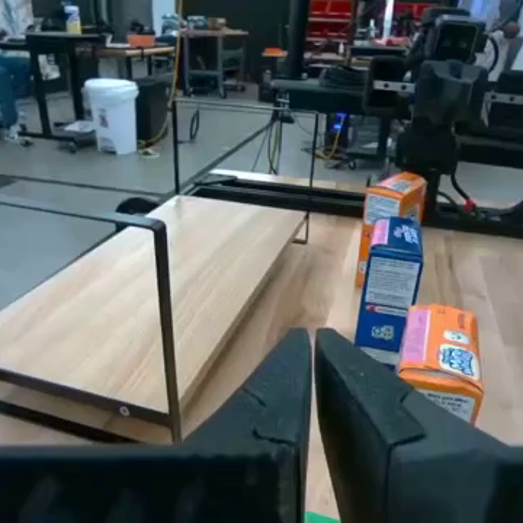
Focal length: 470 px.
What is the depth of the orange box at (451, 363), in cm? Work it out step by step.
Actual size ≈ 4.2 cm
Opposite edges: (398, 363), (480, 363)
Size in the image = 480 − 398 = 82 px
Depth = focal length × actual size / size in the image = 470 × 4.2 / 82 = 24.1 cm
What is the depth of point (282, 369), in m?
0.082
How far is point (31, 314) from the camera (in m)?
0.404
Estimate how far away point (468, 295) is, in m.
0.548
